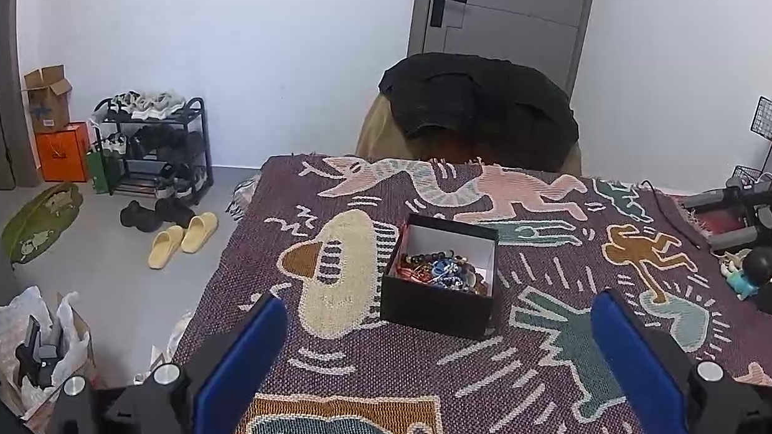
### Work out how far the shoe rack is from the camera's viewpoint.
150.9 centimeters.

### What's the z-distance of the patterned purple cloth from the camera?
31.2 centimeters.

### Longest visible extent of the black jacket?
47.9 centimeters.

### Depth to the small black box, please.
33.5 centimeters.

